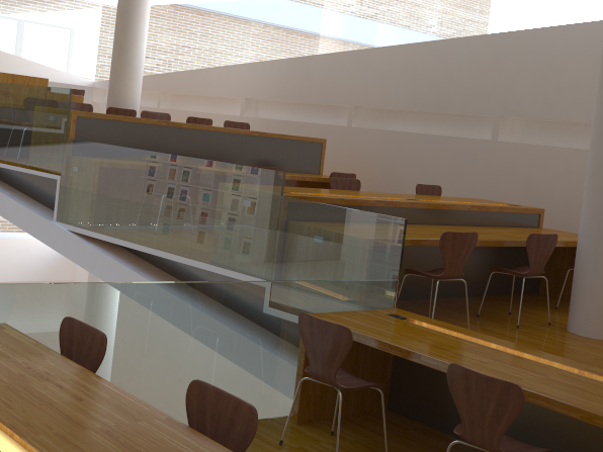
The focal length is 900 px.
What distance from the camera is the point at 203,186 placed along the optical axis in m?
6.77

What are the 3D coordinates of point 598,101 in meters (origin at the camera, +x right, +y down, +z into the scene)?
(2.16, -0.90, 6.46)

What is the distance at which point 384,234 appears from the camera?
555 cm

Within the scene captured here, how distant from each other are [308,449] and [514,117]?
566 cm

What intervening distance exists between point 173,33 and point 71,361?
447 inches

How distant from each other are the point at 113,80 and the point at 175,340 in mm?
7658

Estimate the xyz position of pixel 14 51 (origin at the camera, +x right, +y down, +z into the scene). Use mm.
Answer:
(-4873, -2972, 15081)

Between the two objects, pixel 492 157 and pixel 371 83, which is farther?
pixel 371 83

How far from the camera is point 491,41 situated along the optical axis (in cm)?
945

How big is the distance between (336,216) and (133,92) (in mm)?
6523

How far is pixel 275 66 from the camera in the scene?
1212cm

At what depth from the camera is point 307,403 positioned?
5.03 meters

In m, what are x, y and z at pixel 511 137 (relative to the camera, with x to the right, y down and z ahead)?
(2.24, -0.95, 9.51)

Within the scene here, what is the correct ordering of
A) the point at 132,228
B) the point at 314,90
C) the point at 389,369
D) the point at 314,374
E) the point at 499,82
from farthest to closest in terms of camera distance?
the point at 314,90 → the point at 499,82 → the point at 132,228 → the point at 389,369 → the point at 314,374

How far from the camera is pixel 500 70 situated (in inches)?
369

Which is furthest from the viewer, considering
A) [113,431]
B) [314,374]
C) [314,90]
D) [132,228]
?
[314,90]

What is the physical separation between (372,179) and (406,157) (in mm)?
582

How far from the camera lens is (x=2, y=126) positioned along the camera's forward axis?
892cm

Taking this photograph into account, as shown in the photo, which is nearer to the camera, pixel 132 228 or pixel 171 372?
pixel 171 372

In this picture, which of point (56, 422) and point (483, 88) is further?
point (483, 88)

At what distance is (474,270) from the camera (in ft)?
25.2

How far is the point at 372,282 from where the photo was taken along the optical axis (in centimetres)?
536

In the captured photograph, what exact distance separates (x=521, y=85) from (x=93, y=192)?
14.6 feet
